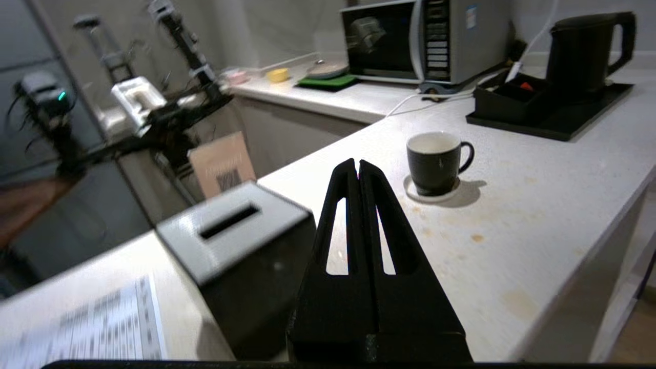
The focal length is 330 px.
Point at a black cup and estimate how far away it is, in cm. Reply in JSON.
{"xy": [436, 161], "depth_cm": 54.4}
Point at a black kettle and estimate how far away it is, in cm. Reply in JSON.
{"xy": [579, 49], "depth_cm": 76.5}
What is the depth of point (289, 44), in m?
1.926
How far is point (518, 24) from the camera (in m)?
1.129
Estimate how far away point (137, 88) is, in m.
1.444
